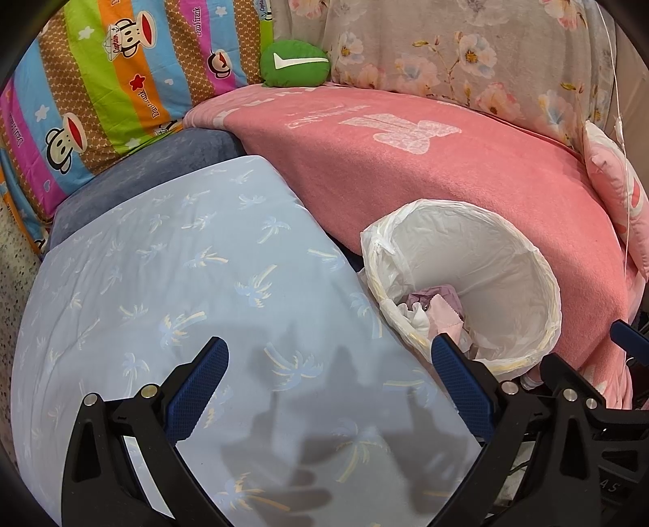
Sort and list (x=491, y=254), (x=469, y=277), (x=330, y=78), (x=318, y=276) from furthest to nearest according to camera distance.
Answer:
(x=330, y=78)
(x=469, y=277)
(x=491, y=254)
(x=318, y=276)

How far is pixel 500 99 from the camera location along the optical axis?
23.16 inches

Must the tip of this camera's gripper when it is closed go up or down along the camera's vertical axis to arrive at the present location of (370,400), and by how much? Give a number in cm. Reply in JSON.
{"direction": "down", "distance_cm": 7.0}

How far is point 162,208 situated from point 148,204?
58mm

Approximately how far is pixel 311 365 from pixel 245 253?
15.6cm

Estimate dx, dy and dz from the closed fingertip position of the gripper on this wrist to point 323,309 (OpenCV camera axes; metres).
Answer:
(-0.006, 0.006, 0.099)

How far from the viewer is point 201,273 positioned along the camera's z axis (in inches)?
10.32

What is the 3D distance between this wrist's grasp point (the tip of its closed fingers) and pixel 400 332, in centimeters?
9.3

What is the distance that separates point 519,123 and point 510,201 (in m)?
0.67

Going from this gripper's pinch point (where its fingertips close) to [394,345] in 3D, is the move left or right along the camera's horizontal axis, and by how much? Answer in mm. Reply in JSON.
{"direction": "right", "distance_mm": 55}

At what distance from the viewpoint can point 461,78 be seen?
635 millimetres

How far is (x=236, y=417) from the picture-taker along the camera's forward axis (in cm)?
15.9

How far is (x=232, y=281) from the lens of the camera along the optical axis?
25.3 cm

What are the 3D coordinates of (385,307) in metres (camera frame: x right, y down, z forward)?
(0.048, 0.037, 0.211)

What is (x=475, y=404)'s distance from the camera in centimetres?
6.5

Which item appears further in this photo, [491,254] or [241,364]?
[491,254]

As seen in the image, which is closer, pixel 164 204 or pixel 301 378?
pixel 301 378

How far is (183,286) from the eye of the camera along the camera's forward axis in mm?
248

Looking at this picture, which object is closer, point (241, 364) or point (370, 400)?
point (370, 400)

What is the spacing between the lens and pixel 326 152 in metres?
0.45

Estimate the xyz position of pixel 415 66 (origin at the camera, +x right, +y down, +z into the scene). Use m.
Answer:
(0.342, -0.792, 0.717)

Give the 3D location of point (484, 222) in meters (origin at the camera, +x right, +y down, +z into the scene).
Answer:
(0.225, -0.062, 0.310)

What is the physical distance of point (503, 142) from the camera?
471mm

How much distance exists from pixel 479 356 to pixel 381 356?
259 millimetres

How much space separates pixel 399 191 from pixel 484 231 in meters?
0.15

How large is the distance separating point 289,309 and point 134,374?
0.18 meters

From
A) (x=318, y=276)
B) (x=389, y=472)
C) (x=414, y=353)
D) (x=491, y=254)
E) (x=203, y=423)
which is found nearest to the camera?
(x=389, y=472)
